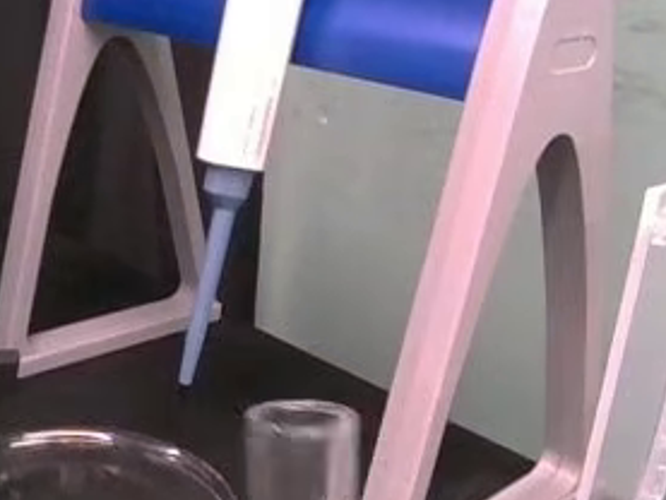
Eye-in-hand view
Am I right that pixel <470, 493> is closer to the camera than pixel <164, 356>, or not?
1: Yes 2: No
1
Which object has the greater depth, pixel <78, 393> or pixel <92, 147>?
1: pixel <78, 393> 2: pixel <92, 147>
2
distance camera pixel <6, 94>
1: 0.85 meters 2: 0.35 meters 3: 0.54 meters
1
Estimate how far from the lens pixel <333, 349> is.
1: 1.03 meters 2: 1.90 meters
1
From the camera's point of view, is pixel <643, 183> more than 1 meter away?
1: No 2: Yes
1
